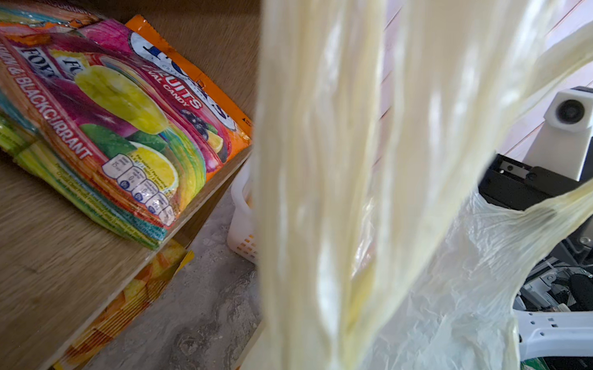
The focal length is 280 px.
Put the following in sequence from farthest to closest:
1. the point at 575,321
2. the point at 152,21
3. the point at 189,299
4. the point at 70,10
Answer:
the point at 575,321, the point at 189,299, the point at 152,21, the point at 70,10

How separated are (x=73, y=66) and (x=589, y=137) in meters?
0.407

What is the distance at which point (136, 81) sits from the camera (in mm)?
185

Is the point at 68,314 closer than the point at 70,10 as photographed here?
Yes

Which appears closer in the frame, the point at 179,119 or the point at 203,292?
the point at 179,119

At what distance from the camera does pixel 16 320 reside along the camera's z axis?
114mm

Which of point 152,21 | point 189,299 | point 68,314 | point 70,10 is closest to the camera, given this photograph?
point 68,314

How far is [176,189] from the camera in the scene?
167mm

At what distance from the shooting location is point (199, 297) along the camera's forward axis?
342mm

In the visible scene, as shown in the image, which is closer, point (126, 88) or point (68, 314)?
point (68, 314)

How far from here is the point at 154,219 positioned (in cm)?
15.2

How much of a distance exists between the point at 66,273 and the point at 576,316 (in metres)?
0.647

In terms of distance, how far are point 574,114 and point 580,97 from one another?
0.016 metres

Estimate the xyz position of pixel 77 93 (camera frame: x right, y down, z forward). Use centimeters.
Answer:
(-11.5, -4.6, 15.8)

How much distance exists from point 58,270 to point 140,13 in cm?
21.3

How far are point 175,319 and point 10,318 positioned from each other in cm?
21.8

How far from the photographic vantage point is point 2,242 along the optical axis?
12.6 centimetres

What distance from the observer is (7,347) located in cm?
10.9

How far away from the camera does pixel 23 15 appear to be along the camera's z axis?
174 millimetres

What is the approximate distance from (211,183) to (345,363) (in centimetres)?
16.9

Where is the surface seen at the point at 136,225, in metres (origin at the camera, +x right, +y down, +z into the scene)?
(-0.080, 0.019, 0.149)

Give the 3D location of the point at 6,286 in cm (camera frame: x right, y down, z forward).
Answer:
(-11.2, 3.7, 11.9)

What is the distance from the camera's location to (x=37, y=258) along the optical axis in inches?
5.10
